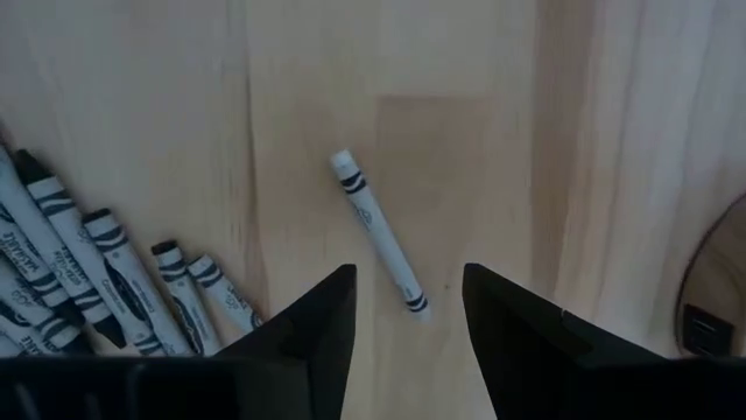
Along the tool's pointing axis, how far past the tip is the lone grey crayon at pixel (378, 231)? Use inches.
2
